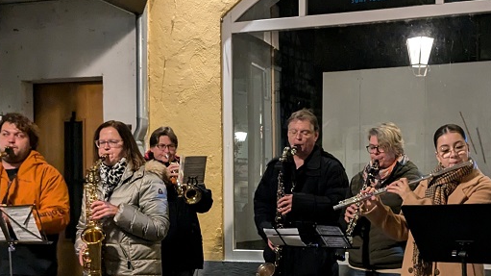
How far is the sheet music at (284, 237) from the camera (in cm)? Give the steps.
Endpoints: (267, 243), (304, 242)
True size ≈ 22.8 cm
Size in pixels = √((304 − 267)² + (243 − 242)²) = 37 px
Focal length ≈ 730 px
Distance = focal length × true size / size in pixels = 730 × 22.8 / 37 = 449.8 cm
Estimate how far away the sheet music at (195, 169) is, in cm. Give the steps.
Endpoints: (195, 155), (195, 183)
True size ≈ 20.9 cm
Size in pixels = 183 − 155 = 28 px
Distance = focal length × true size / size in pixels = 730 × 20.9 / 28 = 544.9 cm
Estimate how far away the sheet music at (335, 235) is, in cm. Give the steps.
Endpoints: (315, 226), (351, 246)
True size ≈ 23.9 cm
Size in pixels = √((351 − 315)² + (246 − 226)²) = 41 px
Distance = focal length × true size / size in pixels = 730 × 23.9 / 41 = 425.5 cm
